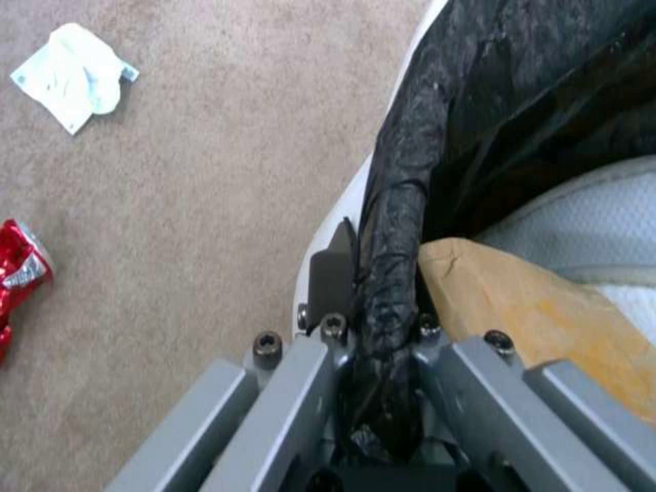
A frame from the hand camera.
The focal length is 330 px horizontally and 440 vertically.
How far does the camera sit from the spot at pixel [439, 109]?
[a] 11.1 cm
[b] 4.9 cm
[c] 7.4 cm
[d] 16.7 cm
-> a
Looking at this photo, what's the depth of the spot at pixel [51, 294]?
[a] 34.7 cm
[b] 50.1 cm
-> a
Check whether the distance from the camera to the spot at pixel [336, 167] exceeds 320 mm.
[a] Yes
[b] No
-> a
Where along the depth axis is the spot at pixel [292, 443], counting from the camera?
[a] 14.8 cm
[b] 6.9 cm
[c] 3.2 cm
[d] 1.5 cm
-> b
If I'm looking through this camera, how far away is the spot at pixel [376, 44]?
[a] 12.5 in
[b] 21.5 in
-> b
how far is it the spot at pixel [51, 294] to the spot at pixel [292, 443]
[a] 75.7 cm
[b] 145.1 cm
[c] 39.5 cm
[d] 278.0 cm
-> c
